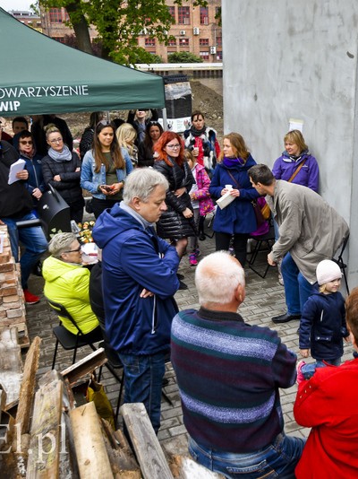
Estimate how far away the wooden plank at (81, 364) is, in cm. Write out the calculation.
Edges: (64, 379), (104, 353)
Actual size ≈ 39.9 cm
Size in pixels = √((104 - 64)² + (379 - 353)²) = 48 px
Focal length ≈ 530 px
Depth = focal length · actual size / size in pixels = 530 · 39.9 / 48 = 440.6 cm
